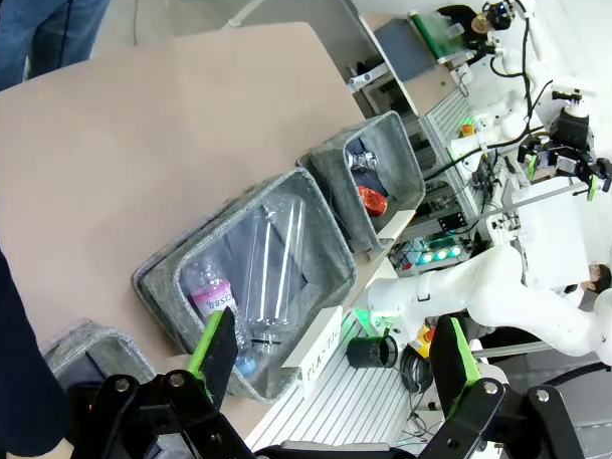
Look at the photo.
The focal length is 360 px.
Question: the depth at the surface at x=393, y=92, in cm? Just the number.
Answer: 236.6

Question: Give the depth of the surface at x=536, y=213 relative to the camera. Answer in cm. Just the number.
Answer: 156.4

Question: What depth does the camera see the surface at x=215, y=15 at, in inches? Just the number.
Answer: 65.4

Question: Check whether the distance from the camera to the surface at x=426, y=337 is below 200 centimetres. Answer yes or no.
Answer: Yes

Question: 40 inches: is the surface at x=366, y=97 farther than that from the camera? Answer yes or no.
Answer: Yes

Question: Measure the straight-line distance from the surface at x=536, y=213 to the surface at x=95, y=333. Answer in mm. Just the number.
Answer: 1855

